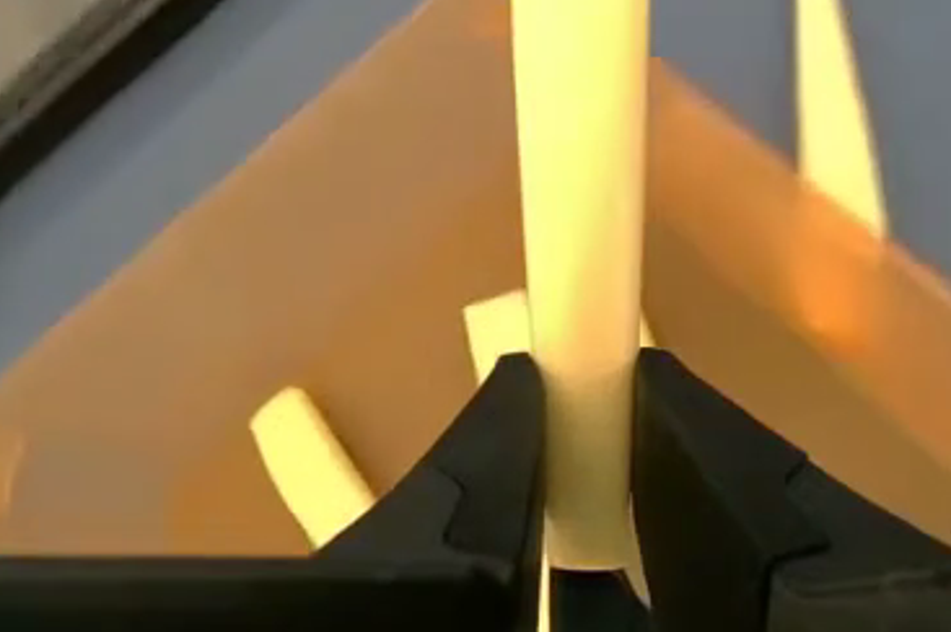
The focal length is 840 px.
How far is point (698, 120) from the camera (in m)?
0.245
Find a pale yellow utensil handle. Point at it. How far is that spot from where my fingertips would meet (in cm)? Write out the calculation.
Where the fingertips would meet: at (580, 388), depth ≈ 11.0 cm
Pale yellow utensil handle: at (838, 141), depth ≈ 22.2 cm
Ahead = object depth − fingertip depth = 22.2 − 11.0 = 11.2 cm
Right of the fingertips ≈ 7.9 cm
Down from the fingertips ≈ -4.6 cm
Straight-line distance = √(ahead² + right² + down²) = √(11.2² + 7.9² + (-4.6)²) = 14.5 cm
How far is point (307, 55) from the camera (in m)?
0.296
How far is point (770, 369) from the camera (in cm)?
21.1
